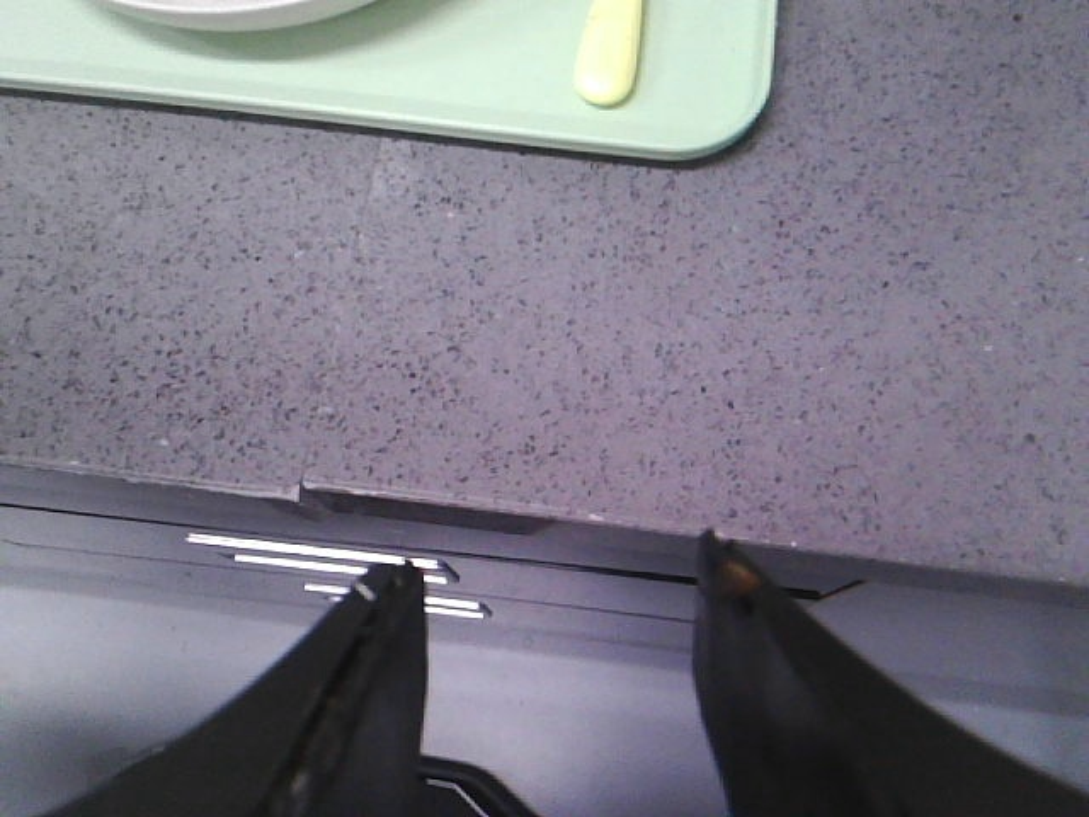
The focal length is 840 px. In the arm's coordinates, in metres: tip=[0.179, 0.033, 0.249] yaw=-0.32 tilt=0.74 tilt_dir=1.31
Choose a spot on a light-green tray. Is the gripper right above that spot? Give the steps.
Light-green tray: pixel (470, 68)
Where the gripper would land: (605, 715)
Error right in the picture ~ -0.037 m
Error up in the picture ~ 0.222 m
Picture right, in the arm's axes = (cos(yaw), sin(yaw)) = (cos(-0.32), sin(-0.32)) = (0.949, -0.315)
Picture up, in the arm's axes = (-sin(yaw), cos(yaw)) = (0.315, 0.949)
Move = error right * picture right + error up * picture up = -0.037 * (0.949, -0.315) + 0.222 * (0.315, 0.949) = (0.035, 0.222) m
Target = tip + move = (0.179, 0.033) + (0.035, 0.222) = (0.214, 0.255) m
Length of the move = sqrt(0.035**2 + 0.222**2) = 0.225 m
Lined up (within 0.02 m)? 0.225 >= 0.02, so no
